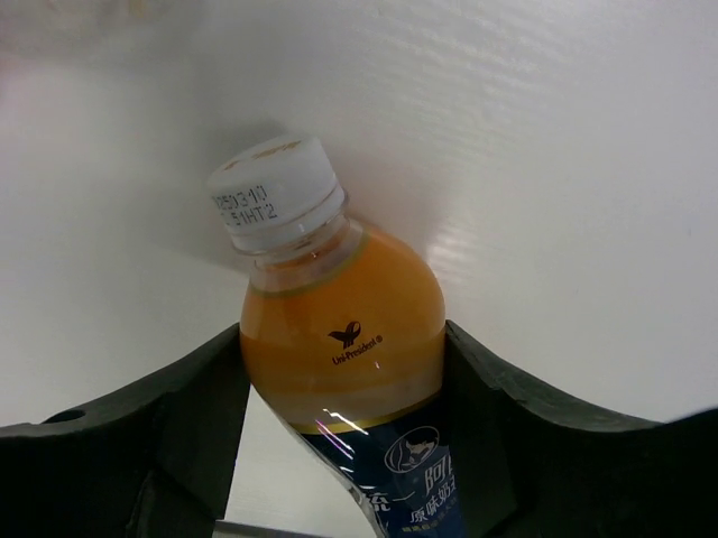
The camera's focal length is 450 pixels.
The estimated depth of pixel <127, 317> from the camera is 17.9 centimeters.
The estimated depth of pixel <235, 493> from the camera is 25.2 centimeters.
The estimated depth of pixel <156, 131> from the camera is 13.8 centimeters.
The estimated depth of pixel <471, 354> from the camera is 10.9 centimeters.
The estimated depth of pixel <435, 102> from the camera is 13.5 centimeters.
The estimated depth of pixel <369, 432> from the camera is 11.7 centimeters.
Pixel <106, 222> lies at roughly 15.5 centimeters from the camera.
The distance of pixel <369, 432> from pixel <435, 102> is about 9.8 centimeters.
